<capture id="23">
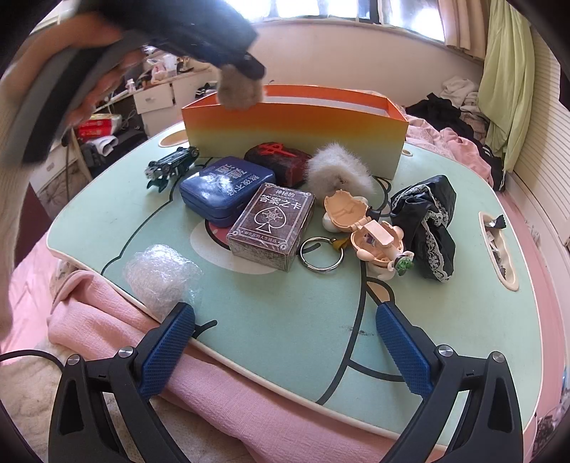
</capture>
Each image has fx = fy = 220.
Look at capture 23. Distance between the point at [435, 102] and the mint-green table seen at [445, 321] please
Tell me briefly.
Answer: I get 123.6 cm.
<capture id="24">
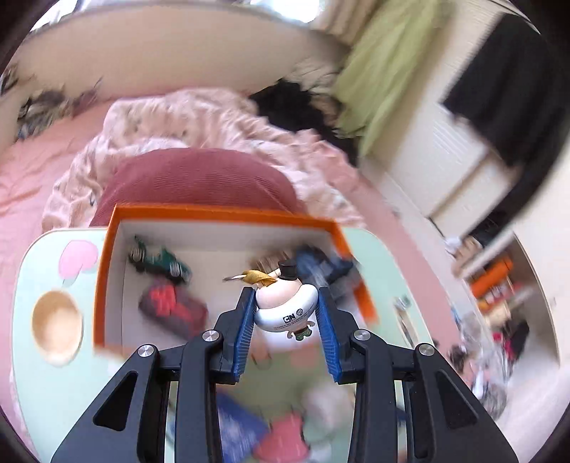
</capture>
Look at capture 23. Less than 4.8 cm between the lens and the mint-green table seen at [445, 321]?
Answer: no
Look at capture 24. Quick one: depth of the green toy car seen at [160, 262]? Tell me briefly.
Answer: Roughly 17.8 cm from the viewpoint.
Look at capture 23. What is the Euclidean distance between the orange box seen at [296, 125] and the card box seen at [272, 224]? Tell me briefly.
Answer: Roughly 11.3 cm.
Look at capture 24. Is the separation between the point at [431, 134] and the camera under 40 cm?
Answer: no
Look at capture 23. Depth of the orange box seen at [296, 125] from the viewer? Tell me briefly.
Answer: It's about 18.7 cm away.
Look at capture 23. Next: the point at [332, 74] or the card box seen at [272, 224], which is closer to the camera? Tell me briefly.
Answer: Pretty sure it's the card box seen at [272, 224].
